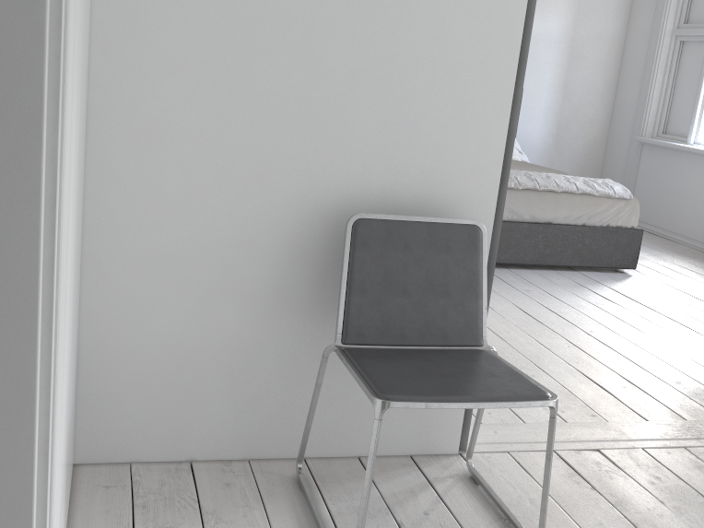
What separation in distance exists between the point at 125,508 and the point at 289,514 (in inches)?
17.0

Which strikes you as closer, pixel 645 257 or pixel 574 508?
pixel 574 508

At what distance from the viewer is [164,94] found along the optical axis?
2139 mm

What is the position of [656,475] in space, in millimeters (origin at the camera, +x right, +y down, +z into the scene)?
(994, 688, 2694)

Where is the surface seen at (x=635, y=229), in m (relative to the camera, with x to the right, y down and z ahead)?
(1.91, -0.23, 5.54)

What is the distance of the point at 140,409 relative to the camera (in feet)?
7.70

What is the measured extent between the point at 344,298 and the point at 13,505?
3.78 feet

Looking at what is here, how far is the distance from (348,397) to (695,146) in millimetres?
5470

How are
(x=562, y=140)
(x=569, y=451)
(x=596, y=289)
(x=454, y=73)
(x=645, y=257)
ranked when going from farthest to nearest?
(x=562, y=140) > (x=645, y=257) > (x=596, y=289) > (x=569, y=451) > (x=454, y=73)

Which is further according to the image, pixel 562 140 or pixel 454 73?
pixel 562 140

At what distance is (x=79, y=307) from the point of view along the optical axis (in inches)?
87.6

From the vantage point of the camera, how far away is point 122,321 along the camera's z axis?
2.27m

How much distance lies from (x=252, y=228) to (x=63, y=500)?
0.89m

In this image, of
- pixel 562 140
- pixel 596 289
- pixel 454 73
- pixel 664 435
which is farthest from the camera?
pixel 562 140

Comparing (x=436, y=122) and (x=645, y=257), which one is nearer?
(x=436, y=122)

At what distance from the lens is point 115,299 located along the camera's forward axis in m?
2.25

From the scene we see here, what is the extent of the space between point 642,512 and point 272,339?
121 centimetres

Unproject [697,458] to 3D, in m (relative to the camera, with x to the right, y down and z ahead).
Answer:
(1.19, 0.67, 2.86)

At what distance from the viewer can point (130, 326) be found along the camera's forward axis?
7.47 ft

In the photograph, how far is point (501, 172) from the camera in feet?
8.29

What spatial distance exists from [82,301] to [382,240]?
84 centimetres

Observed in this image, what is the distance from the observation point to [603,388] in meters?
3.42

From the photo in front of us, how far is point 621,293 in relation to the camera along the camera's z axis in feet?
16.6
